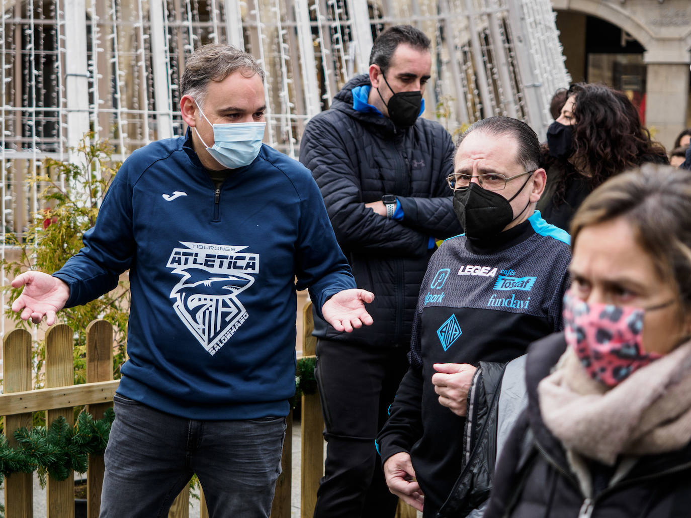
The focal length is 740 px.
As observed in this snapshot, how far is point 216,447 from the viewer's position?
2.37 meters

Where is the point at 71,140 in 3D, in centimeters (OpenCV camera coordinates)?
(-169, -73, 459)

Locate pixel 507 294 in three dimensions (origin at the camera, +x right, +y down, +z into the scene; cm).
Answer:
(45, 10, 205)

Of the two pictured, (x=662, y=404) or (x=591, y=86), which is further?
(x=591, y=86)

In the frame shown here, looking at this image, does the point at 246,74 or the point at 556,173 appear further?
the point at 556,173

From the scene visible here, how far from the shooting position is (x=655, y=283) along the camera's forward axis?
3.86 feet

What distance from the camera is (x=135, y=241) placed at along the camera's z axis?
8.21 ft

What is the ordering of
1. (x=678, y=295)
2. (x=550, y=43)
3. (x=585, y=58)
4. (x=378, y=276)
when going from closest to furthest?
(x=678, y=295), (x=378, y=276), (x=550, y=43), (x=585, y=58)

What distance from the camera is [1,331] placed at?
5.46 m

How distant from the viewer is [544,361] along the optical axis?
1401mm

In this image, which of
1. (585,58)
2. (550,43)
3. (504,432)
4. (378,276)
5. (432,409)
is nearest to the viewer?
(504,432)

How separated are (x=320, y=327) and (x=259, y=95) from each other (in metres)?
1.07

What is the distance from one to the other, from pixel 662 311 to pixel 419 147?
2312mm

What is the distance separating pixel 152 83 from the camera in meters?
9.84

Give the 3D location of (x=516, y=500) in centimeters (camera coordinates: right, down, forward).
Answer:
(33, 46, 142)

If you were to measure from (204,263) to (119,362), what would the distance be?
1.76 m

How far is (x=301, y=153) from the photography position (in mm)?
3400

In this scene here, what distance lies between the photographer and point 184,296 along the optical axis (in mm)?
2357

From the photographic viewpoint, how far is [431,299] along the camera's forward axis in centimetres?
223

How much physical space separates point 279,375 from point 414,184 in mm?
1257

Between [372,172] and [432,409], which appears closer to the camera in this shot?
[432,409]

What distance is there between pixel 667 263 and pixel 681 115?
14412 millimetres

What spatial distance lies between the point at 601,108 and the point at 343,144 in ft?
4.23
